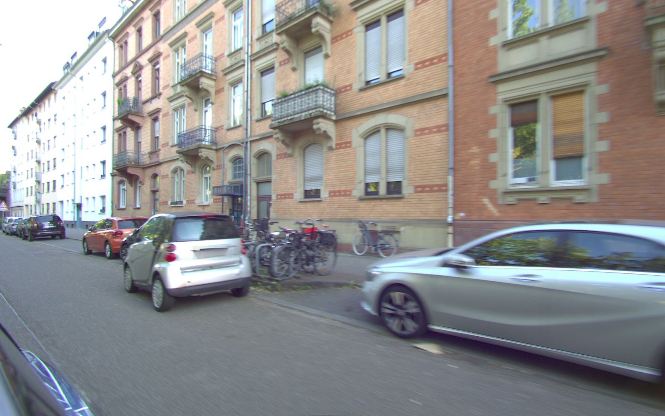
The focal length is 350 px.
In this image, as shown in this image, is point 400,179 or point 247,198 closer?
point 400,179

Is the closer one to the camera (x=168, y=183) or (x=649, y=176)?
(x=649, y=176)

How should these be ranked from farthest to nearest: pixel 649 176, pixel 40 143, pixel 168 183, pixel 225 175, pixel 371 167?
1. pixel 40 143
2. pixel 168 183
3. pixel 225 175
4. pixel 371 167
5. pixel 649 176

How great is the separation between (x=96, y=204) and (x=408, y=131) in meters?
30.8

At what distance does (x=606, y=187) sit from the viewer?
7281mm

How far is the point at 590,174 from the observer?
765 centimetres

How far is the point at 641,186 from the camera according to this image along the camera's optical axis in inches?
273

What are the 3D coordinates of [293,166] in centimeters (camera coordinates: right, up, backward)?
(-134, 156, -1381)

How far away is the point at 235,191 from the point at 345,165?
7.22 meters

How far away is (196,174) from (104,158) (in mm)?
15984

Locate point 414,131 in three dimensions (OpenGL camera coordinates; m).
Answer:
(2.61, 2.17, -10.34)

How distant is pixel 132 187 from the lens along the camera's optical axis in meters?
25.6

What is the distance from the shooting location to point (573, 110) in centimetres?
788

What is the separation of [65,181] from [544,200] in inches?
1813

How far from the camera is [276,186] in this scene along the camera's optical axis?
47.5 ft

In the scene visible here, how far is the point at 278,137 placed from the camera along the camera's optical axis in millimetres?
13332

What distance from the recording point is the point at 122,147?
1073 inches

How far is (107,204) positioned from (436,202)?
28.9 meters

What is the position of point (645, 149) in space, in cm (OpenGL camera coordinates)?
(636, 111, -690)

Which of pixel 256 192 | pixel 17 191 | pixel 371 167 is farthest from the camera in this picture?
pixel 17 191

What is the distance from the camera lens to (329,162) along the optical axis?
41.2 feet

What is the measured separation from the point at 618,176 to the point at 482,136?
2958 millimetres
